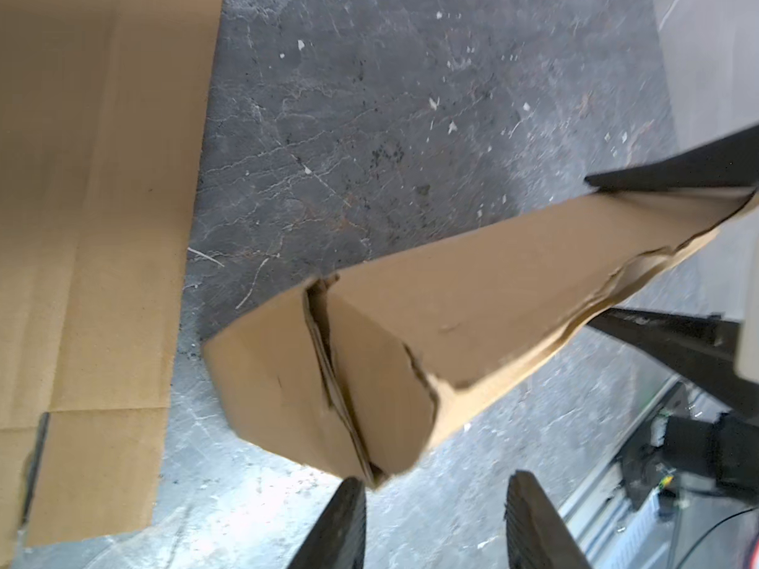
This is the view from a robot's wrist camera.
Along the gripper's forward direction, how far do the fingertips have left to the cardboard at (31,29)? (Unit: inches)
6.1in
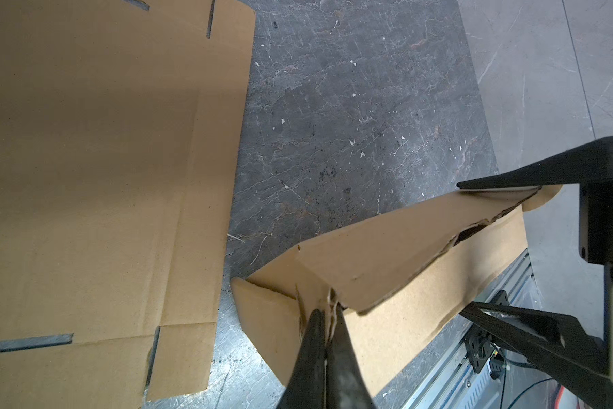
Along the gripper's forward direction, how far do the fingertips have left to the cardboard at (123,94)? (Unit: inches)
6.3in
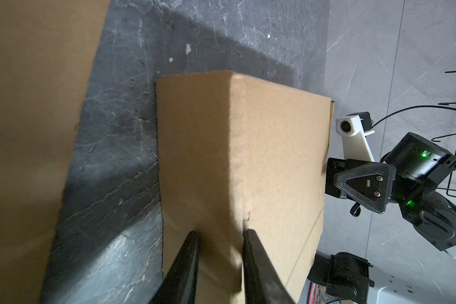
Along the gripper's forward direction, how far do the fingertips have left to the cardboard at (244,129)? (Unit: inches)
0.4in
